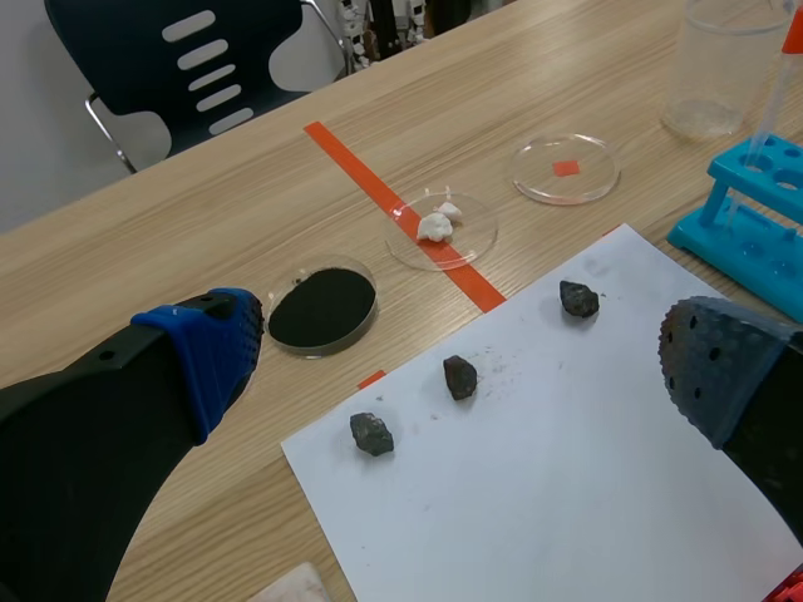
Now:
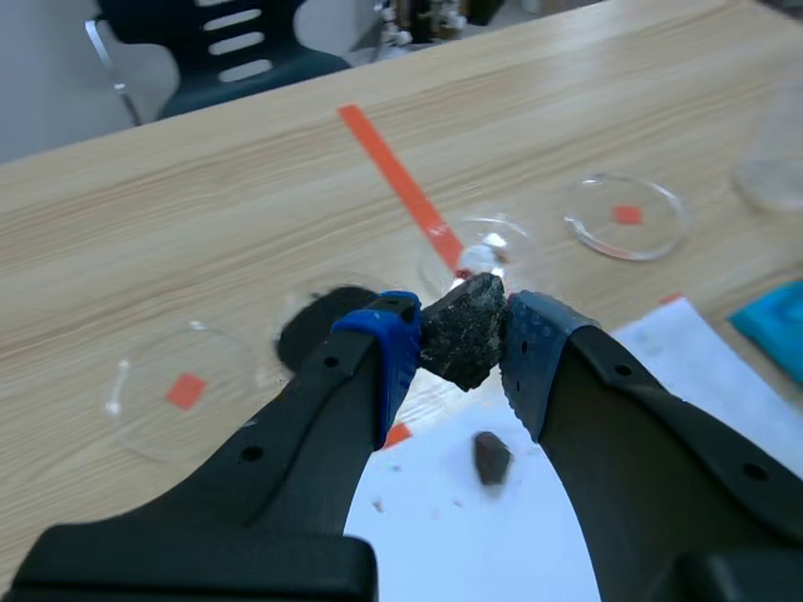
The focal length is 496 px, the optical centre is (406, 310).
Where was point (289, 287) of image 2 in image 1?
[275, 278]
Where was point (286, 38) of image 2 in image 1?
[264, 85]
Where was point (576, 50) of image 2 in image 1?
[511, 39]
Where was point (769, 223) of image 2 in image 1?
[698, 152]
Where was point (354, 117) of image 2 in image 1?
[318, 131]
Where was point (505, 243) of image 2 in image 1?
[457, 210]
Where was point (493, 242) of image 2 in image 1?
[446, 210]
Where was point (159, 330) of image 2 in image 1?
hidden
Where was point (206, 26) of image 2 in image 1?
[190, 87]
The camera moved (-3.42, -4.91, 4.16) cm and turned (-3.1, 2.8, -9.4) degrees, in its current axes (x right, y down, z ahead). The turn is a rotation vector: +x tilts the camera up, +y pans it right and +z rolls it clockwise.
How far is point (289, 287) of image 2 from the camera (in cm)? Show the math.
Same point in image 1: (275, 278)
Lens distortion: small
Corrected for the turn = (275, 278) rotated by (3.1, -2.8, 9.4) degrees = (257, 227)
Disparity in y = 227 - 287 = -60 px
Pixels from centre = 227 - 310 = -83 px
Depth = (focal length * move down - pixels from centre * move ahead) / disparity = (496 * (-4.91) - (-83) * 4.16) / (-60) = (-2435.36 - (-345.28)) / (-60) = -2090.08 / (-60) = 34.8 cm
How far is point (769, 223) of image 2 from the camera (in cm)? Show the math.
Same point in image 1: (698, 152)
Lens distortion: small
Corrected for the turn = (698, 152) rotated by (3.1, -2.8, 9.4) degrees = (694, 175)
Disparity in x = 694 - 769 = -75 px
Pixels from centre = 694 - 406 = 288 px
Depth = (focal length * move right - pixels from centre * move ahead) / disparity = (496 * (-3.42) - 288 * 4.16) / (-75) = (-1696.32 - 1198.08) / (-75) = -2894.4 / (-75) = 38.6 cm
